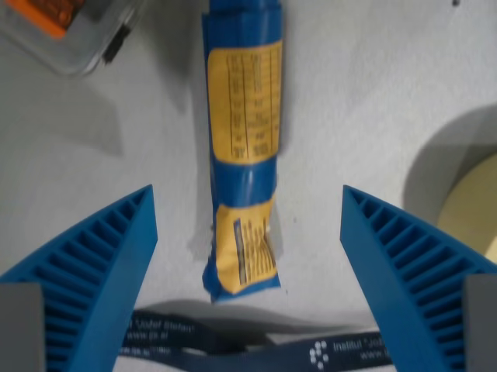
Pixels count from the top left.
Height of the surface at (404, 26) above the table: 0 mm
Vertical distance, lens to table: 231 mm
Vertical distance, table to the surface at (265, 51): 37 mm
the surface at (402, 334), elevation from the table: 144 mm
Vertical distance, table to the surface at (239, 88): 36 mm
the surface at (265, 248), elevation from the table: 28 mm
